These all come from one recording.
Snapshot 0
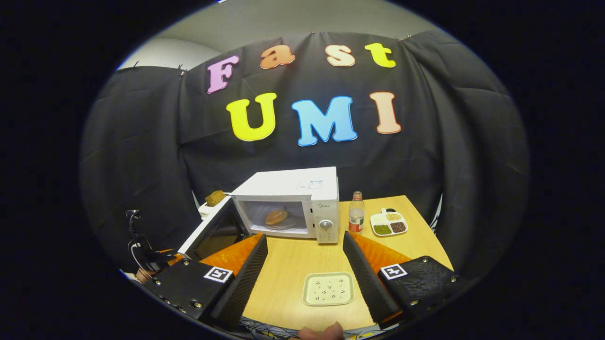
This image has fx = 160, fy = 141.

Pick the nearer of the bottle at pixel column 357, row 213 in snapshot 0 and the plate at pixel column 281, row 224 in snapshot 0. The bottle
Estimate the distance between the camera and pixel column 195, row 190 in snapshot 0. Approximately 96.4cm
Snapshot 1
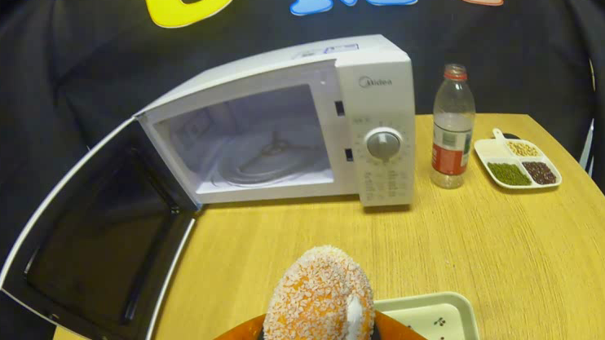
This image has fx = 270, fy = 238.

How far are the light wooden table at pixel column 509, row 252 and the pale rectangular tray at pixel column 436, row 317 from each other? Approximately 14.5cm
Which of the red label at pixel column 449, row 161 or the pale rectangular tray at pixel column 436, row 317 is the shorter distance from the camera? The pale rectangular tray
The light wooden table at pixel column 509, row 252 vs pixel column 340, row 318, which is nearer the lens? Pixel column 340, row 318
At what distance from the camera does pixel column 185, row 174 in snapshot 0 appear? Approximately 92.0cm
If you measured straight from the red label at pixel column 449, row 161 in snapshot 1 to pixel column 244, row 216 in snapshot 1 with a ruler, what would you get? Approximately 35.0cm
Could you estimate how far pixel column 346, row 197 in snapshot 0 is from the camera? Approximately 85.7cm
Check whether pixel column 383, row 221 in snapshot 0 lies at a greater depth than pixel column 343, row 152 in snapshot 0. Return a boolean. False
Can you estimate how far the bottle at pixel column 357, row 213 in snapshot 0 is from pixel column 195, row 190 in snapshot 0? Approximately 113.7cm
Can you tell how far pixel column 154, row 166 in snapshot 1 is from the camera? Approximately 38.8cm
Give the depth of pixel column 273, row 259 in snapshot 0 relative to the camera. Approximately 45.9cm
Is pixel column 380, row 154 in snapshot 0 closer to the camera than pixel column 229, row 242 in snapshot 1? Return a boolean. False
